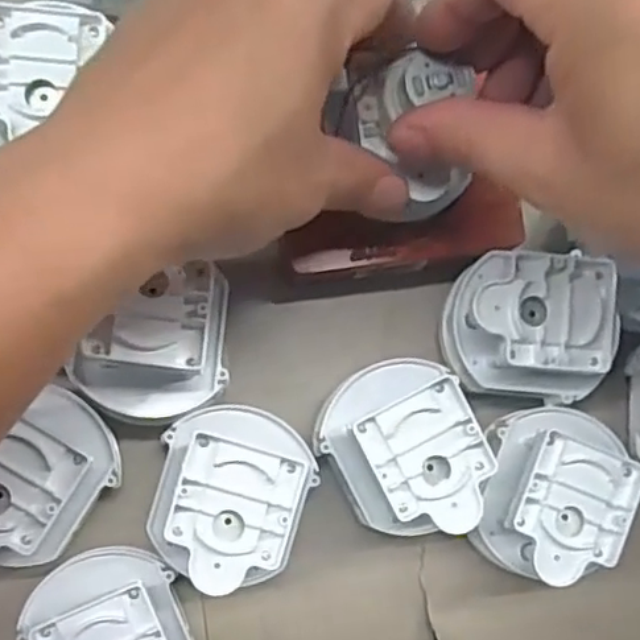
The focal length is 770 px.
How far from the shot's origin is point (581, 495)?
0.299 meters

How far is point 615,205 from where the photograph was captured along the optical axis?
9.08 inches

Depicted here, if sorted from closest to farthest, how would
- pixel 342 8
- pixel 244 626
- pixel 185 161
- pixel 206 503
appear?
pixel 185 161 → pixel 342 8 → pixel 206 503 → pixel 244 626

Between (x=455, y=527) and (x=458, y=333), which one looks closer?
(x=455, y=527)

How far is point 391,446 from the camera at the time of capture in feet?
0.949

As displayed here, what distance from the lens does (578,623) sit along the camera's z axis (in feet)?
1.087

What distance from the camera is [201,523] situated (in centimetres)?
27.1

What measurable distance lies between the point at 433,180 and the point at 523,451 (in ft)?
0.372

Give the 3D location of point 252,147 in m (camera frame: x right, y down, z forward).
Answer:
(-0.019, -0.044, 0.214)

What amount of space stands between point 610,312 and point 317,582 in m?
0.163

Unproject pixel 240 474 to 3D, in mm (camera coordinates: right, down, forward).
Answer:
(-29, 58, 277)

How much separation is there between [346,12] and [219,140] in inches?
2.25

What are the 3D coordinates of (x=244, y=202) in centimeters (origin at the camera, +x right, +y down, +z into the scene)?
(-2.1, -3.1, 22.0)

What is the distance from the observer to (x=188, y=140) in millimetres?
206

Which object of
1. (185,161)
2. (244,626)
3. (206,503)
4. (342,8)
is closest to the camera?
(185,161)

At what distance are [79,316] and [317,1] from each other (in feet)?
0.349

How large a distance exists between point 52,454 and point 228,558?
0.074m

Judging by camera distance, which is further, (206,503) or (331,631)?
(331,631)

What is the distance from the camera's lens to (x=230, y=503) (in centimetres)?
27.5

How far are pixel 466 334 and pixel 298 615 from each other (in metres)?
0.141

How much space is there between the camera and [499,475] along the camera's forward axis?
31.7cm

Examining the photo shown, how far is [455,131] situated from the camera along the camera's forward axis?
264 millimetres
